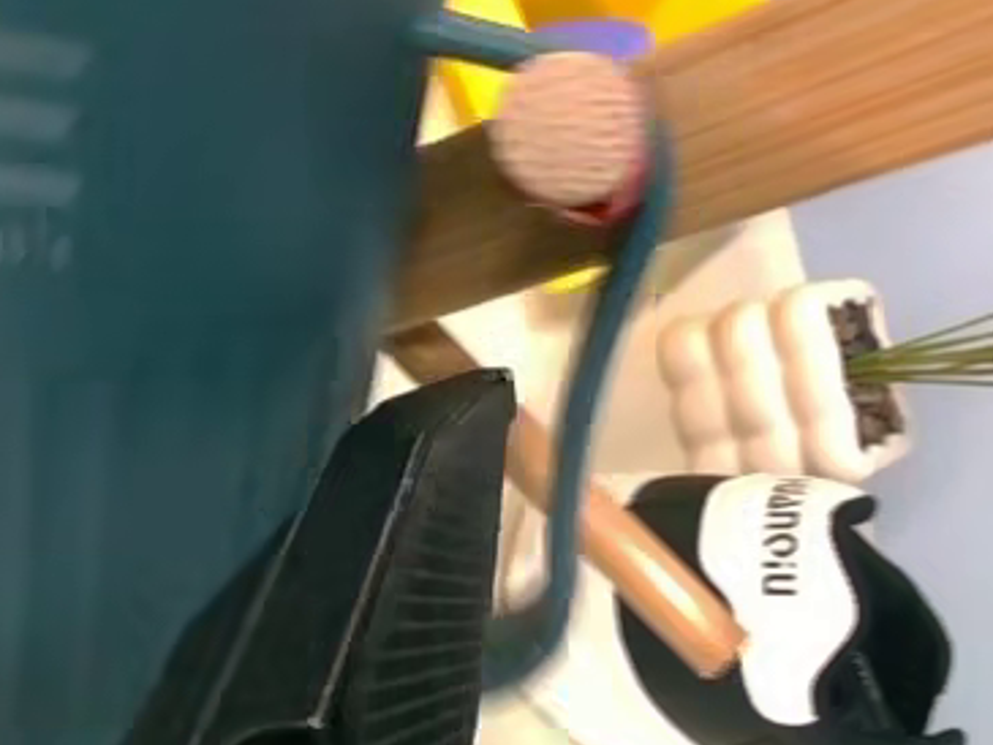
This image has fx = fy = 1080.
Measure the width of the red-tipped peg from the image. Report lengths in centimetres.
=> ~1.6 centimeters.
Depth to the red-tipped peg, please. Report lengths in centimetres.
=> ~11.1 centimeters.
